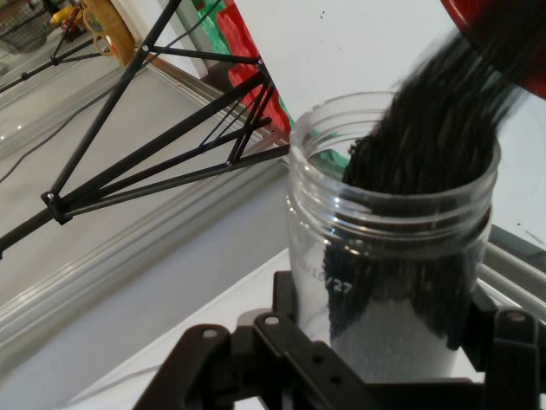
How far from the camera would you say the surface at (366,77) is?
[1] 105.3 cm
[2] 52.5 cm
2
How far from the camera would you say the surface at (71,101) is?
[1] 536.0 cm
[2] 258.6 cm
2
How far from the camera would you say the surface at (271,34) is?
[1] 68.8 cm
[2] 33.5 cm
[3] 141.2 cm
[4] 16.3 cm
1
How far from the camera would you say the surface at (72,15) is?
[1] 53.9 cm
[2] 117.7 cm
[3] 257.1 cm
3
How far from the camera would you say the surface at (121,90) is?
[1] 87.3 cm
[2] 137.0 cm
1
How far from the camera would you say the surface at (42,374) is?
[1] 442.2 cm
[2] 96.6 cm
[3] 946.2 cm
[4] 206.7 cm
2
